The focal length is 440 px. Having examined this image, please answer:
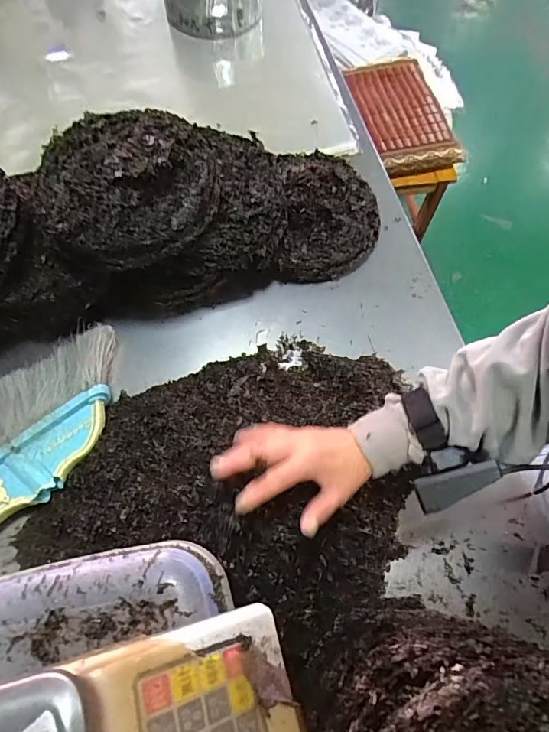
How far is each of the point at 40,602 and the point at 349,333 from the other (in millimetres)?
446

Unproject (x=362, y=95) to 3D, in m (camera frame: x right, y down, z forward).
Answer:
(0.203, -0.611, 1.045)

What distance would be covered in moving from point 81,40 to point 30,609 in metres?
1.00

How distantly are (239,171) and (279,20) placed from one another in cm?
47.3

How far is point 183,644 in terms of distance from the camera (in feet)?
0.81

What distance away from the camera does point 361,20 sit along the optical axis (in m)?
1.55

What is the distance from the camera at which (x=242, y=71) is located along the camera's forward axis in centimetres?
86.3

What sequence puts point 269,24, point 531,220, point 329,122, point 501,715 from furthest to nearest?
point 531,220 → point 269,24 → point 329,122 → point 501,715

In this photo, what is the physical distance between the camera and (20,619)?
307 millimetres

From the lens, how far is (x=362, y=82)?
1.06m

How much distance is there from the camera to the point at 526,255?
144.0 cm

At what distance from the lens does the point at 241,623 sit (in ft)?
0.89

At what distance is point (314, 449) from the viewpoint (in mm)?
374

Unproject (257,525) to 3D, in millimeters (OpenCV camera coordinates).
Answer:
(-16, 149, 398)

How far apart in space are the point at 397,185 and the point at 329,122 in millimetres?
299

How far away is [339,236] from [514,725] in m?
0.54

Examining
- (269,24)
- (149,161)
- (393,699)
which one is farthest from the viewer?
(269,24)

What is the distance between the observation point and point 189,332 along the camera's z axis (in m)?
0.60

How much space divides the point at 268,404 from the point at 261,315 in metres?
0.14

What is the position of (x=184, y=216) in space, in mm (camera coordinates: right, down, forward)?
(-98, -163, 500)

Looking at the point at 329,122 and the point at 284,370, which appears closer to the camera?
the point at 284,370

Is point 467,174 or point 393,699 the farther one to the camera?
point 467,174

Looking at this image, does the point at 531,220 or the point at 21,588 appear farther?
the point at 531,220
